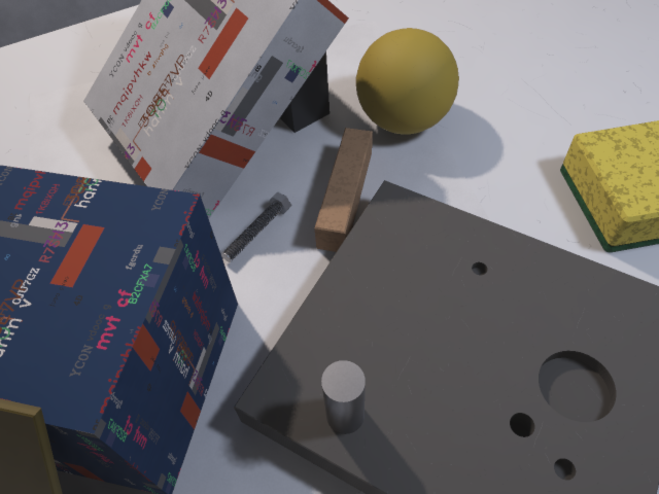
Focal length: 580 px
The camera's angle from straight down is 35 deg.
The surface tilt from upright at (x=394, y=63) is 55 deg.
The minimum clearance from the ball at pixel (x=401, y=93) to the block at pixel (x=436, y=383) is 4.3 centimetres.
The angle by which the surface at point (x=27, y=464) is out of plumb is 27 deg.
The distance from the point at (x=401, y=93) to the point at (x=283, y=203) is 9.7 centimetres.
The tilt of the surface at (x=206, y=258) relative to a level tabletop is 90 deg.
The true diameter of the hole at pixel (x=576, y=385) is 3.5 centimetres.
